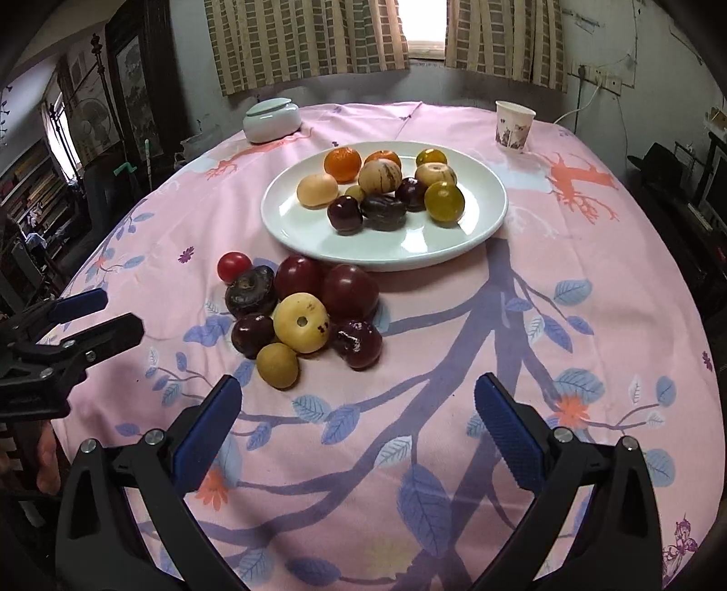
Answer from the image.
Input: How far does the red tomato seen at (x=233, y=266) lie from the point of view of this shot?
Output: Roughly 8.9 in from the viewpoint.
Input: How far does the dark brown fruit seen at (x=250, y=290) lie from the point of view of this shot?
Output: Roughly 8.2 in from the viewpoint.
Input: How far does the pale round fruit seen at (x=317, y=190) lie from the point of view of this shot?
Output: Roughly 11.1 in from the viewpoint.
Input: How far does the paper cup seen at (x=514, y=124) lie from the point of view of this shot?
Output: Roughly 13.5 in from the viewpoint.
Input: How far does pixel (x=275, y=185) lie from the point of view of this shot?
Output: Roughly 11.6 in from the viewpoint.
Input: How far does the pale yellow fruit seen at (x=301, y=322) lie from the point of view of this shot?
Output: Roughly 6.7 in from the viewpoint.
